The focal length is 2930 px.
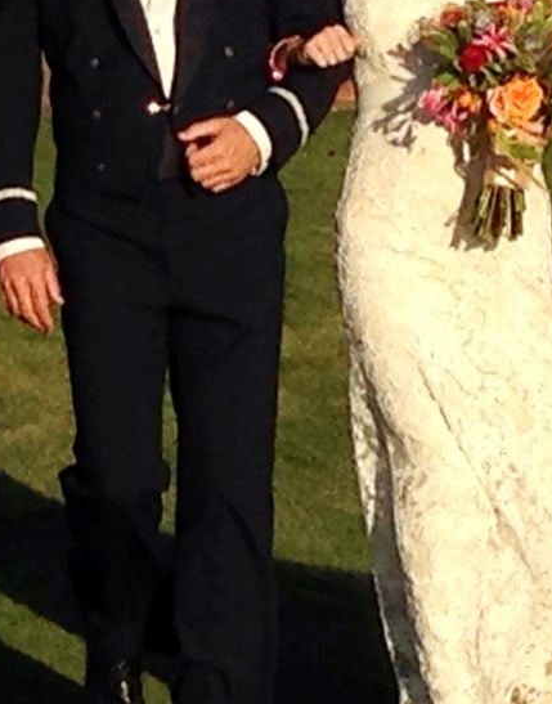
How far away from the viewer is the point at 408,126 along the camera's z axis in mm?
5404

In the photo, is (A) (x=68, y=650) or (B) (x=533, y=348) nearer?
(B) (x=533, y=348)

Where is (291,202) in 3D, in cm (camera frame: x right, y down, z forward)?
(6, -56, 1091)

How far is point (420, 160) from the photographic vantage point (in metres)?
5.41

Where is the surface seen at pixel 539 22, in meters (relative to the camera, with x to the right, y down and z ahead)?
(0.47, -0.58, 5.17)

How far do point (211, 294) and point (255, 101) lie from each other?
36 centimetres

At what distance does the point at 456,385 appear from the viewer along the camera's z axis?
212 inches

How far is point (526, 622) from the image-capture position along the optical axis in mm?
5466

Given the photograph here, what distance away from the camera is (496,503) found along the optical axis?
5.42m

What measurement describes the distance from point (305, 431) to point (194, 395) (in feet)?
10.3

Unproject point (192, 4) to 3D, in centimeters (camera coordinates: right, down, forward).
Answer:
(-15, -62, 518)

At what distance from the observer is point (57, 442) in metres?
8.34

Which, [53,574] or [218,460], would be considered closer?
[218,460]

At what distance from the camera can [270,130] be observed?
5181mm

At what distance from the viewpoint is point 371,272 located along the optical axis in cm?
541

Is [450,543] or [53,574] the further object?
[53,574]

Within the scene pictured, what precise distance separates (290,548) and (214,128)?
7.53 ft

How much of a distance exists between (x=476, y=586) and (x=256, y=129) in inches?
36.9

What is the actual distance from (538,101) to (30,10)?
924 mm

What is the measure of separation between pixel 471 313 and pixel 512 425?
0.22 metres

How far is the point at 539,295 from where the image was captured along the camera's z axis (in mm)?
5510
